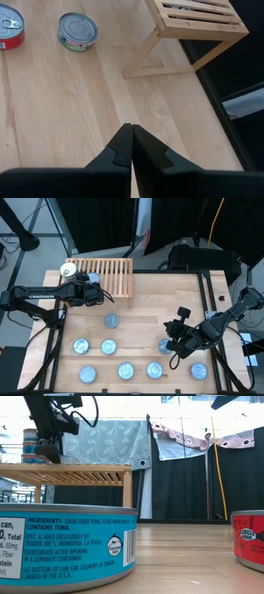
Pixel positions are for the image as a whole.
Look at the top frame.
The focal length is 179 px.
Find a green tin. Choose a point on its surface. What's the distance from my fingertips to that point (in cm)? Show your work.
Where the fingertips would meet: pixel (134, 130), depth: about 10.9 cm
Green tin: pixel (77, 30), depth: about 38.6 cm
Ahead = object depth - fingertip depth = 38.6 - 10.9 = 27.7 cm
Right of the fingertips: about -9.6 cm
Down from the fingertips: about -17.0 cm
Distance = sqrt(ahead^2 + right^2 + down^2) = sqrt(27.7^2 + (-9.6)^2 + (-17.0)^2) = 33.9 cm
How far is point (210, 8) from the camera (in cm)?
37.3
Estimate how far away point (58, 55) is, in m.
0.378
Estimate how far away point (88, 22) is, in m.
0.407
